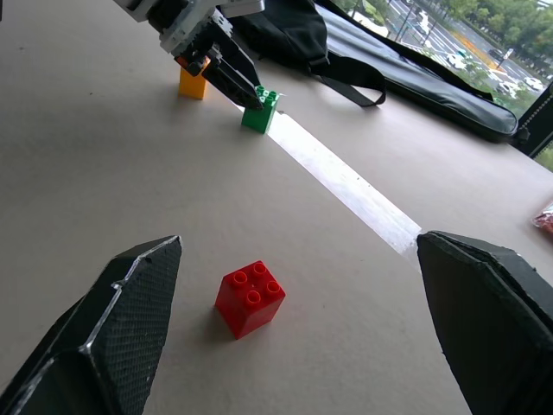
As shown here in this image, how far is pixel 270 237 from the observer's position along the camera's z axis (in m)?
0.279

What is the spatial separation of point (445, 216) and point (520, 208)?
0.504 feet

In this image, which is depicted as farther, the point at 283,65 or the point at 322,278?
the point at 283,65

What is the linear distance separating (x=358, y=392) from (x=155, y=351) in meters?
0.171

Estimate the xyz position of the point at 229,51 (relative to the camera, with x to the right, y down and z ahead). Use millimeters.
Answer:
(-43, -158, 346)

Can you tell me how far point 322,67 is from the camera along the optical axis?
54.6 cm

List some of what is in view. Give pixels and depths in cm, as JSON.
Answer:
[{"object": "red cube", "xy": [250, 299], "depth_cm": 19.9}, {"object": "yellow cube", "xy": [191, 84], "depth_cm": 39.2}]

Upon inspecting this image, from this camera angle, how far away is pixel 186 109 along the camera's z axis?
0.380 m

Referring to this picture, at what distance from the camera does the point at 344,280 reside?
269 mm

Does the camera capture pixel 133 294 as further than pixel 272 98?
No

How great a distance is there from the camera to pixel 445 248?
0.278 ft

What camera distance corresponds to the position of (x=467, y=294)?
0.073 meters

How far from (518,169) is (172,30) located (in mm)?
557

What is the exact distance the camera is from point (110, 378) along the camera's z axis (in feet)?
0.199

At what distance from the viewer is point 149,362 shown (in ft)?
0.255

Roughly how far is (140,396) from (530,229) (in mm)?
479

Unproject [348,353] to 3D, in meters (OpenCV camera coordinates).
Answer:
(0.051, 0.097, 0.225)

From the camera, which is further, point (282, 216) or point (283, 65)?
point (283, 65)
